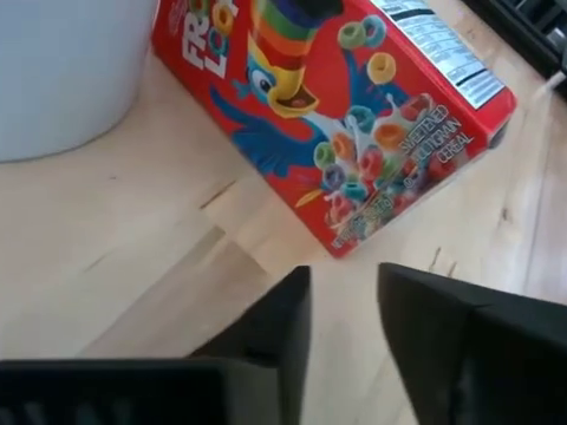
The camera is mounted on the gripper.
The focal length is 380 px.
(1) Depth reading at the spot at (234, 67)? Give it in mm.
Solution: 137 millimeters
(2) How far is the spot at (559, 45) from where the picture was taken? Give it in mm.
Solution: 454 millimeters
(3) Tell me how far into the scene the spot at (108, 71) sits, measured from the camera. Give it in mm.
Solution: 106 millimeters
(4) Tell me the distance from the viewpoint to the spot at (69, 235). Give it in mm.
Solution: 106 millimeters
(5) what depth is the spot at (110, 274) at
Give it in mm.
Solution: 105 millimeters
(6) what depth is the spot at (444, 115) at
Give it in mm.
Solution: 101 millimeters
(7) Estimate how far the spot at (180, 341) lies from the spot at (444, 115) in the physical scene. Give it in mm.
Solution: 94 millimeters
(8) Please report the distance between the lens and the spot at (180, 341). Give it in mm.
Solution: 104 millimeters
